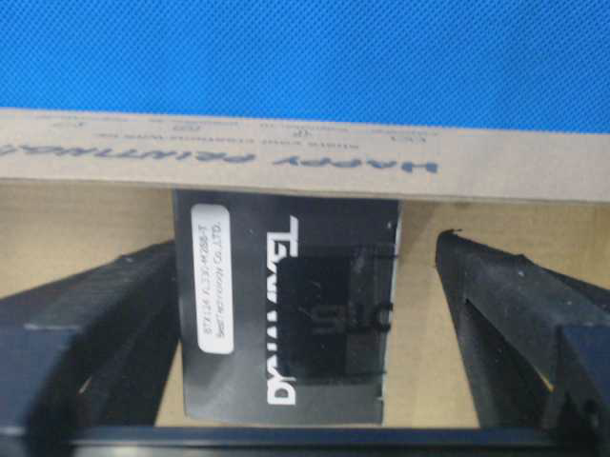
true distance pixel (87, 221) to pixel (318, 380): 9.0 cm
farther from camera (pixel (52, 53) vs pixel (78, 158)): pixel (52, 53)
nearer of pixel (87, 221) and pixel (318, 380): pixel (318, 380)
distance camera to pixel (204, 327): 13.7 cm
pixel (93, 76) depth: 17.1 cm
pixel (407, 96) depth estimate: 17.0 cm
